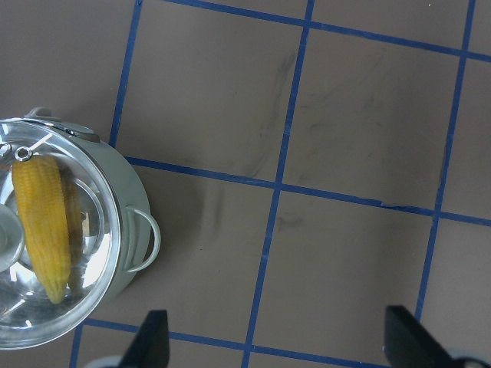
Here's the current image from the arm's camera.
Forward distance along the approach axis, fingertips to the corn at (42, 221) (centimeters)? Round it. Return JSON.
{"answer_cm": 25}
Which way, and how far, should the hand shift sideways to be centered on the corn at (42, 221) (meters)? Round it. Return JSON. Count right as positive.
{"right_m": -0.25}
